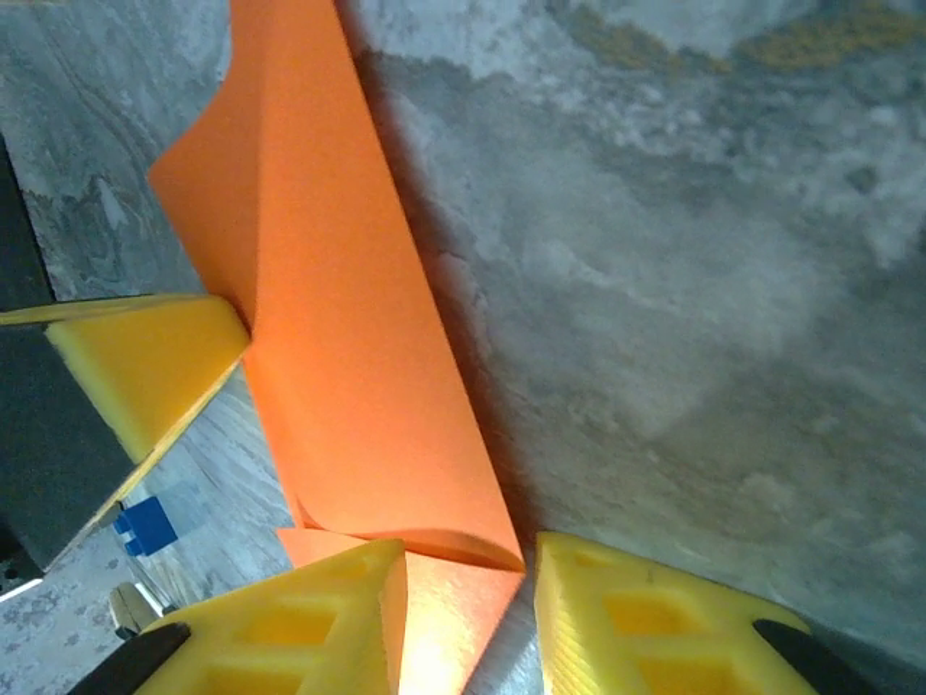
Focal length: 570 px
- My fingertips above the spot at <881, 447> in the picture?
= no
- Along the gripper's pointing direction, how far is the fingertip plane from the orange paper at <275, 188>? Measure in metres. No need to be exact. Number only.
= 0.04
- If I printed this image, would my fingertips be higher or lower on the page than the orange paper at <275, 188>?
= lower
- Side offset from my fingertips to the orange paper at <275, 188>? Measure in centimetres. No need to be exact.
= 4 left
